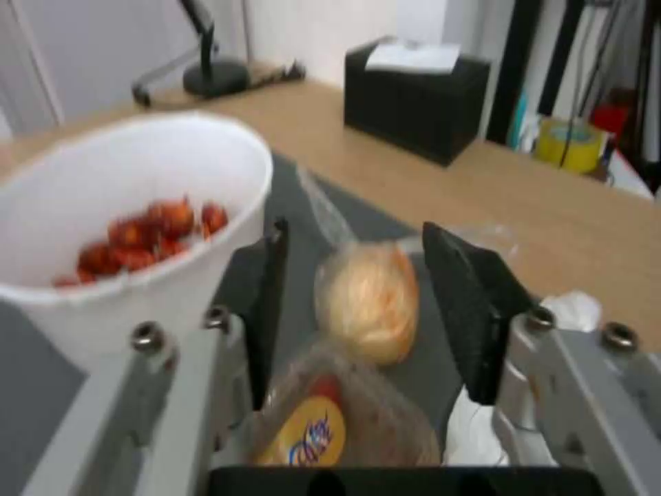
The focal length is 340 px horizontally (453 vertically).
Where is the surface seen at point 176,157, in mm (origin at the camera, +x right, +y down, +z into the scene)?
(-184, -79, 400)

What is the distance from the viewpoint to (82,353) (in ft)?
0.822

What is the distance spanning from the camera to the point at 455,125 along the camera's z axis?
505 millimetres

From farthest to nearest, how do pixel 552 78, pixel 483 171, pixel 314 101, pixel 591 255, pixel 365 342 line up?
pixel 552 78, pixel 314 101, pixel 483 171, pixel 591 255, pixel 365 342

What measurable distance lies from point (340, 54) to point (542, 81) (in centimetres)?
73.8

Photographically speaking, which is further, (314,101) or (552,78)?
(552,78)

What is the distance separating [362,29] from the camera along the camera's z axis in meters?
0.674

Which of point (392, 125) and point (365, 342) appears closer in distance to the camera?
point (365, 342)

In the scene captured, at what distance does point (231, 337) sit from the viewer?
77mm

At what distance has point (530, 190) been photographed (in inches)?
18.14

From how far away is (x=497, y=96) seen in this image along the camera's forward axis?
66.7 centimetres

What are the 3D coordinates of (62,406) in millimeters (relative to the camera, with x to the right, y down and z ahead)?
(-209, 94, 259)

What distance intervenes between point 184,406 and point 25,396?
304 mm

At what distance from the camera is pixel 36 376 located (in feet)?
0.900

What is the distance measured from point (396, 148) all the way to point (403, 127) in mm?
29

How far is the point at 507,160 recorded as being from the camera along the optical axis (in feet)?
1.721

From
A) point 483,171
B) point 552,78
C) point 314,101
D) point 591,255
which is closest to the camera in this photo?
point 591,255

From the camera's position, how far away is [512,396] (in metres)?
0.083

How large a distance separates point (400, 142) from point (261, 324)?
0.511 metres

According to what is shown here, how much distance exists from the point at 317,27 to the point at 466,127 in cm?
39.3

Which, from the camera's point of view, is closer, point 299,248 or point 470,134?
point 299,248

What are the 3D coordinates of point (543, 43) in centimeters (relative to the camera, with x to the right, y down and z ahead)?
(65.7, -47.0, 102.8)

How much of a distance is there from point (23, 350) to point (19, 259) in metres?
0.061
